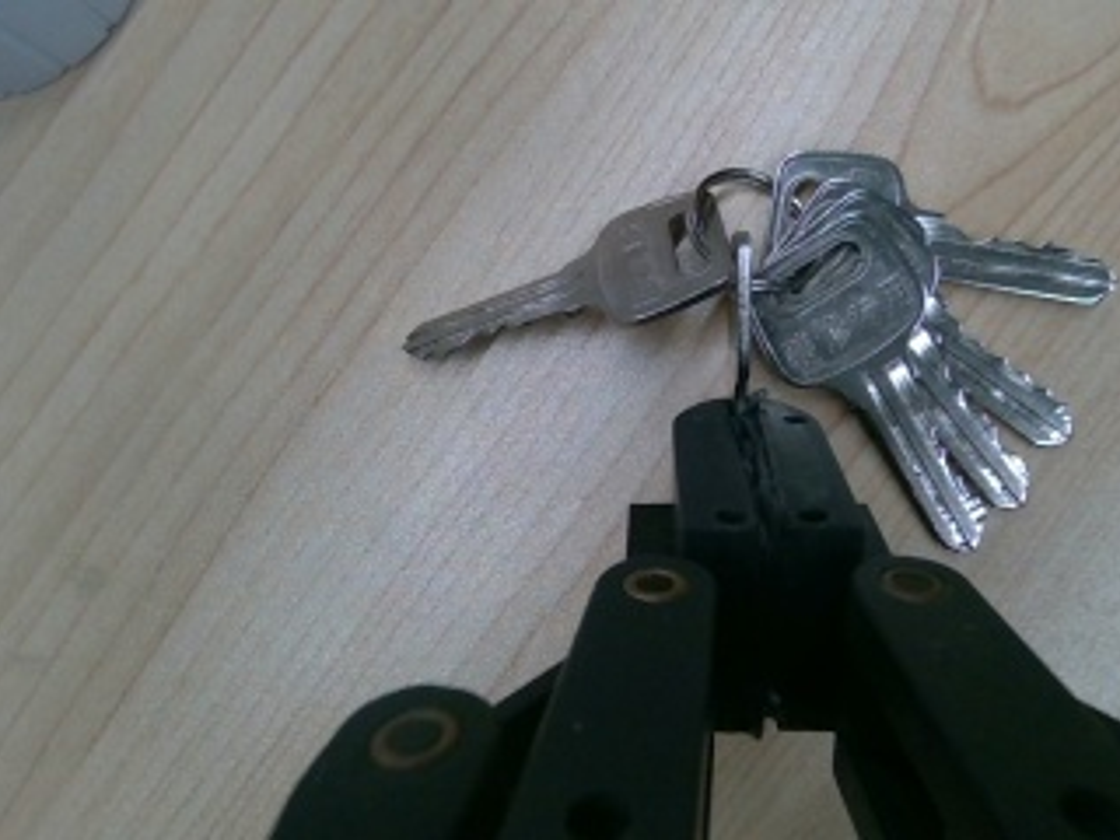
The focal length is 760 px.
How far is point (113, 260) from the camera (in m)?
0.121
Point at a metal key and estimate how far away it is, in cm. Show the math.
Location: (638, 274)
Edges: (414, 355), (723, 232)
Apparent size = √((723 − 414)² + (355 − 232)²) = 333 px
Physical size ≈ 5.1 cm
Distance = focal length × physical size ÷ apparent size = 760 × 5.1 ÷ 333 = 11.6 cm
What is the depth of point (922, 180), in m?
0.115
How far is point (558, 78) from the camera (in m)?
0.118
